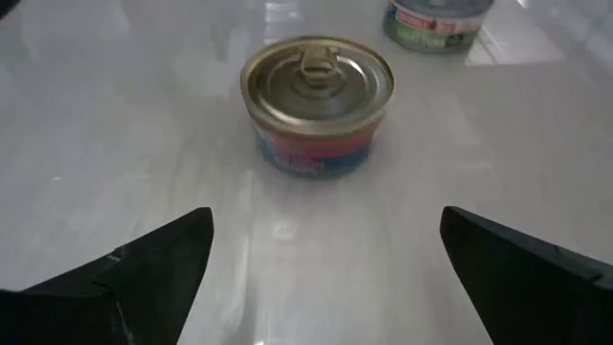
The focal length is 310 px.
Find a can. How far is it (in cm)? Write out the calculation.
Location: (318, 80)
Endpoints: (317, 36), (317, 176)
Apparent span = 176 - 36 = 140 px
Real span ≈ 8.8 cm
Distance = focal length * real span / apparent span = 310 * 8.8 / 140 = 19.5 cm
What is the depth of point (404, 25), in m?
0.262
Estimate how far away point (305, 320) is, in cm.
14.7
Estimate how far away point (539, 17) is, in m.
0.313
